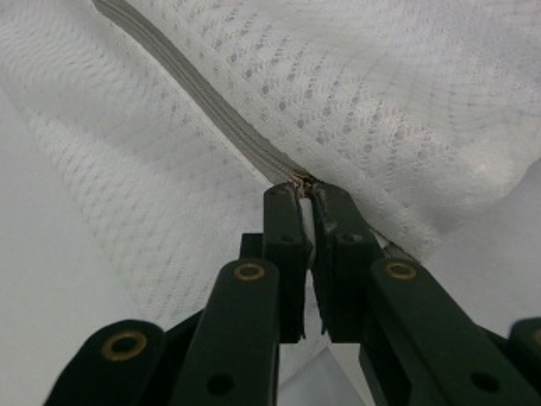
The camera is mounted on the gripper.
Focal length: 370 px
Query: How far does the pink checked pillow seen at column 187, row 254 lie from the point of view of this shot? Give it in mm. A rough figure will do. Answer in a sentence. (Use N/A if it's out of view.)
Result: N/A
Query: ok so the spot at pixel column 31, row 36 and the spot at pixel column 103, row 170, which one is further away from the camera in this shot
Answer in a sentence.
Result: The spot at pixel column 31, row 36, it's more distant.
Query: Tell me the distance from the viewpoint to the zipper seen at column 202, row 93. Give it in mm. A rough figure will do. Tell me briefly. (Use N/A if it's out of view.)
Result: About 132 mm.
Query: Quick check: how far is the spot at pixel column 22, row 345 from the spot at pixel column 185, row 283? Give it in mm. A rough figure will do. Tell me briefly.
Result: roughly 75 mm
